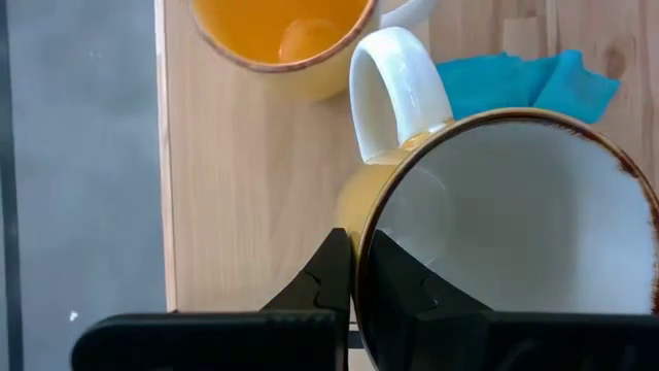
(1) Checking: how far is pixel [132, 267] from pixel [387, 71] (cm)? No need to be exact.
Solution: 142 centimeters
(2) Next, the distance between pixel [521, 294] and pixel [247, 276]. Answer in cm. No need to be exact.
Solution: 18 centimeters
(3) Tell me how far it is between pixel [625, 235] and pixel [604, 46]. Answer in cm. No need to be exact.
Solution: 35 centimeters
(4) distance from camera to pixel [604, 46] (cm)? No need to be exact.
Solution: 35 centimeters
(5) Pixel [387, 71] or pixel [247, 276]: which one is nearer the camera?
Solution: Pixel [387, 71]
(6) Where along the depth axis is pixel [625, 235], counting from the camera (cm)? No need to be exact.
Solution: 11 centimeters
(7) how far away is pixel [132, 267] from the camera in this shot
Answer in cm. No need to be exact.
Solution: 124 centimeters
